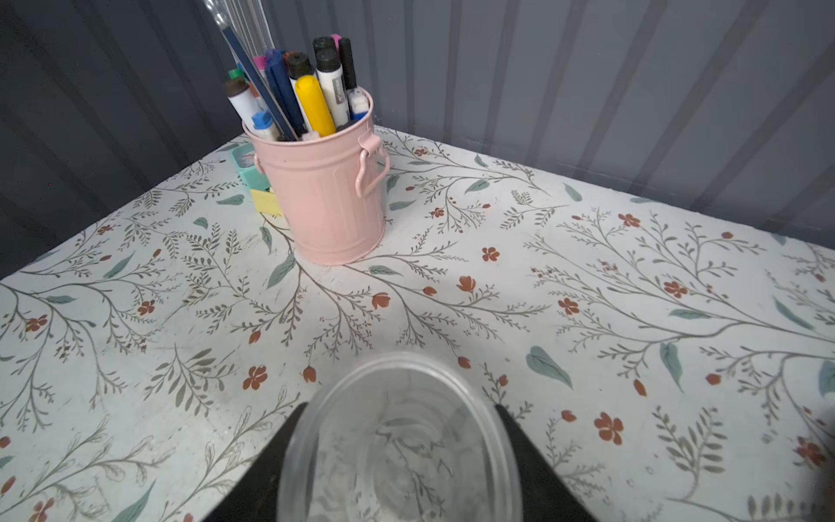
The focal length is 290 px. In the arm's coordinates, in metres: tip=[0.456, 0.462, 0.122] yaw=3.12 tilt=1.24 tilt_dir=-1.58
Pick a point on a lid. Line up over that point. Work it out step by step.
Lid: at (346, 55)
Going straight down, the gripper lands at: (413, 484)
Offset right in the image ~ -0.042 m
Offset up in the image ~ 0.211 m
Image right, in the arm's axes = (cos(yaw), sin(yaw)) = (cos(3.12), sin(3.12)) = (-1.000, 0.022)
Image up, in the arm's axes = (-sin(yaw), cos(yaw)) = (-0.022, -1.000)
Move = offset right * image right + offset up * image up = -0.042 * (-1.000, 0.022) + 0.211 * (-0.022, -1.000) = (0.037, -0.212) m
New position = tip + move = (0.456, 0.462) + (0.037, -0.212) = (0.493, 0.250) m
Length of the move = sqrt(0.037**2 + (-0.212)**2) = 0.215 m
Already lined up (within 0.02 m)? 0.215 >= 0.02, so no
